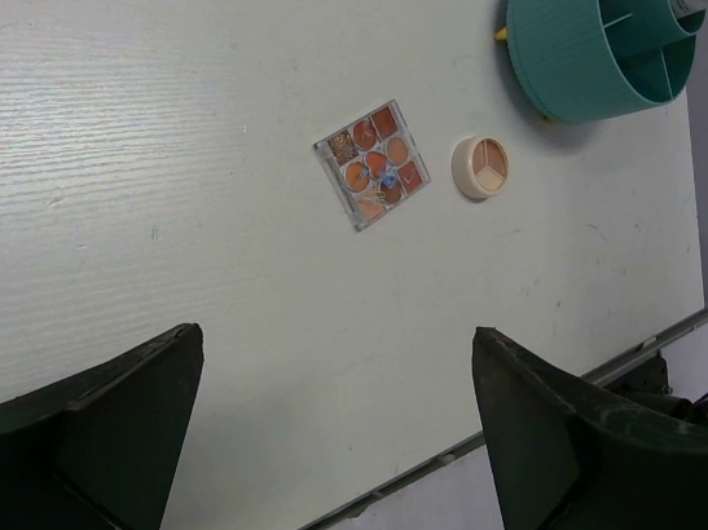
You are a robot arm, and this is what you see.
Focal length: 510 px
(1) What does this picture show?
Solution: It shows a white tabletop with a square makeup palette, a small round compact and a teal divided container, seen between two dark gripper fingers.
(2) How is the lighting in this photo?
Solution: The lighting is fairly dim and cool, with a soft sheen on the left side of the white surface.
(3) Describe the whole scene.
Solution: A camera looks down at a scuffed white table with a clear-cased palette of orange and brown shades and a round cream-coloured compact beside it. A teal container with dividers stands in the top right corner, and a grey metal rail runs along the table's edge at the lower right. Two dark gripper fingers reach in from the bottom corners.
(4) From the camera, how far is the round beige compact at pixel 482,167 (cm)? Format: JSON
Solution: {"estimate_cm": 40.0}
